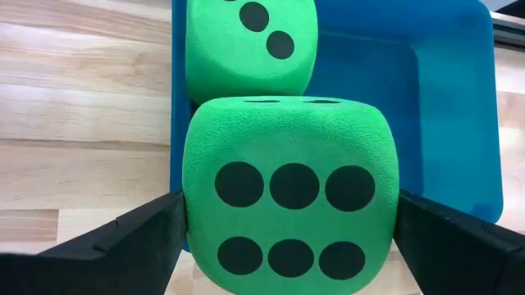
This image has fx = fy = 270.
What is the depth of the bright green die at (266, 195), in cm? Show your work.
Physical size ≈ 7.5 cm
Endpoints: (186, 195), (397, 195)
Size in pixels = 397 - 186 = 211 px
Distance = focal length · physical size / size in pixels = 270 · 7.5 / 211 = 9.6 cm
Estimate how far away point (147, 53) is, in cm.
21.2
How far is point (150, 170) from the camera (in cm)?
20.7
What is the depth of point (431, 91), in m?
0.263
